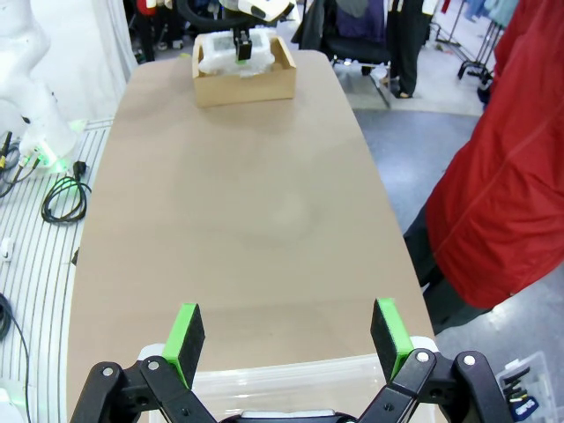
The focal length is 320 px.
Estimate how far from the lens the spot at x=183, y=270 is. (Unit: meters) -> Around 0.505 meters.
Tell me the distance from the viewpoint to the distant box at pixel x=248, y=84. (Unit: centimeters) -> Somewhere near 71.0 centimeters.
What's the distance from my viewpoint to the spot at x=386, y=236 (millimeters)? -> 559 millimeters.
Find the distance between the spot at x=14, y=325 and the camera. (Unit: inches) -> Its depth is about 20.8 inches.
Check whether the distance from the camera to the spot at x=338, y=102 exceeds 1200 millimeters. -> no
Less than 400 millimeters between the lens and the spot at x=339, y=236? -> no
